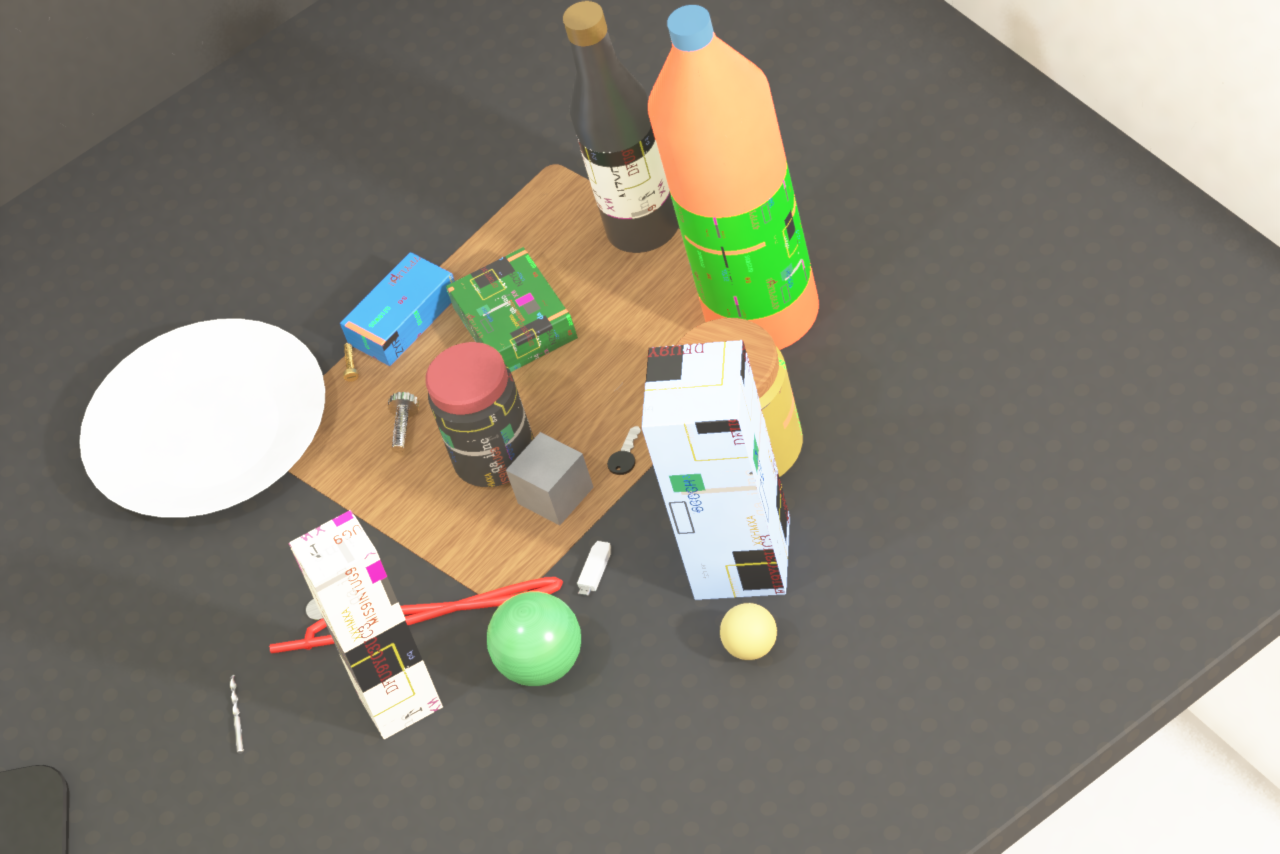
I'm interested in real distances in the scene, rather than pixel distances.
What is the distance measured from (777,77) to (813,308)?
266 mm

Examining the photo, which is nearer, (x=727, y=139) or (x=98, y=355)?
(x=727, y=139)

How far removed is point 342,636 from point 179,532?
299mm

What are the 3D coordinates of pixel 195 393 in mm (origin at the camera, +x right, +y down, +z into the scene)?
(-348, -26, 2607)

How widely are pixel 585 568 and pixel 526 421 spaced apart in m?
0.129

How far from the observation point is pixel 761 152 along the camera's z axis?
2.376 m

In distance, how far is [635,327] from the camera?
256.6 cm

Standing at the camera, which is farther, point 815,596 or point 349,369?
point 349,369

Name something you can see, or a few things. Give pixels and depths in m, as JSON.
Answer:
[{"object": "box", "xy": [512, 309], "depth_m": 2.564}, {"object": "ball", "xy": [533, 638], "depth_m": 2.324}]

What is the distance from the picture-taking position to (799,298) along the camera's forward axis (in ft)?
8.205

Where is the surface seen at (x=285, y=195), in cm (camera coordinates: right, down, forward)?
(-29.1, -19.0, 273.3)

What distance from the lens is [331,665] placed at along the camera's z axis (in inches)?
95.27

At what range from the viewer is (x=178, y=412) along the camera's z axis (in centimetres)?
259.8

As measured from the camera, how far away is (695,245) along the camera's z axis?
2.450 m

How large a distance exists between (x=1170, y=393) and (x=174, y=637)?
75.3 cm

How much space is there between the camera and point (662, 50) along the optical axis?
2754 millimetres

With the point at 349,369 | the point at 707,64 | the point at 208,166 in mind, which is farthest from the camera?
the point at 208,166

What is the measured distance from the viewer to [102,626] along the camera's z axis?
248.4 centimetres
